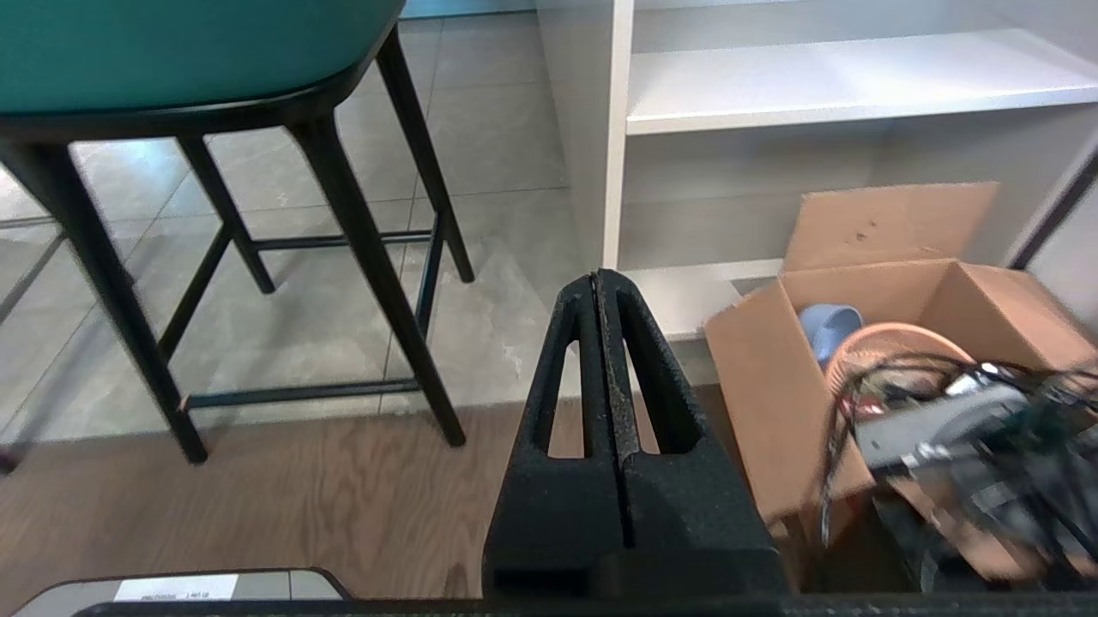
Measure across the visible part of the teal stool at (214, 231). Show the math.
Actual span ≈ 56.1 cm
Opposite edges: (63, 231), (459, 231)
Span in pixels = 459 - 63 = 396 px
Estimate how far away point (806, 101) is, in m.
0.611
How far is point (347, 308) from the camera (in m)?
1.087
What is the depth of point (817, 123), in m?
1.019
